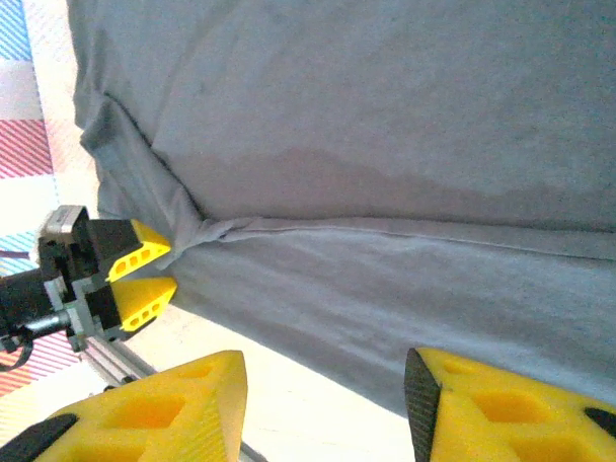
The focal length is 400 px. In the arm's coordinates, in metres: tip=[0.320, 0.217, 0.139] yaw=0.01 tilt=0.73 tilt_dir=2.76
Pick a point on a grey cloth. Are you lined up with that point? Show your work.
Grey cloth: pixel (405, 128)
Where the gripper would land if lowered vertically: (495, 250)
Gap right in the picture ~ -0.048 m
Gap up in the picture ~ 0.057 m
Picture right, in the arm's axes = (cos(yaw), sin(yaw)) = (cos(0.01), sin(0.01)) = (1.000, 0.010)
Picture up, in the arm's axes = (-sin(yaw), cos(yaw)) = (-0.010, 1.000)
Move = gap right * picture right + gap up * picture up = -0.048 * (1.000, 0.010) + 0.057 * (-0.010, 1.000) = (-0.049, 0.057) m
Target = tip + move = (0.320, 0.217) + (-0.049, 0.057) = (0.271, 0.274) m
Length of the move = sqrt((-0.049)**2 + 0.057**2) = 0.075 m
Lined up (within 0.02 m)? 0.075 >= 0.02, so no
